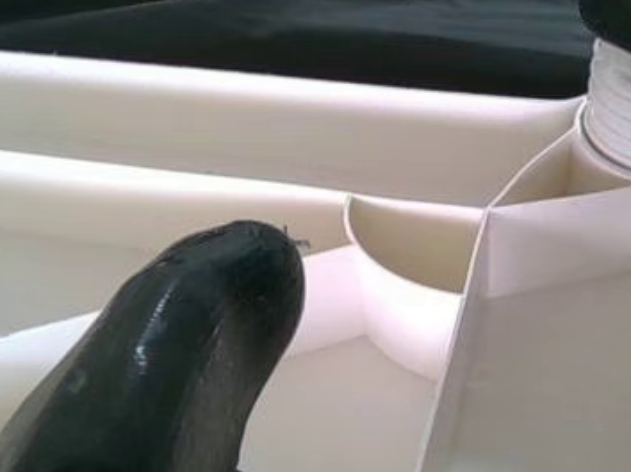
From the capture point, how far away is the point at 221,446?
0.07m

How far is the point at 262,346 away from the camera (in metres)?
0.09

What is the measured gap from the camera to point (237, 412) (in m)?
0.08

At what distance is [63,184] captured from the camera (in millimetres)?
257

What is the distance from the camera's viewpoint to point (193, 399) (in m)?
0.07

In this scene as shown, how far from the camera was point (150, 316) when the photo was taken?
0.07 m

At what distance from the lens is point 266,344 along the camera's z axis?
3.53 inches
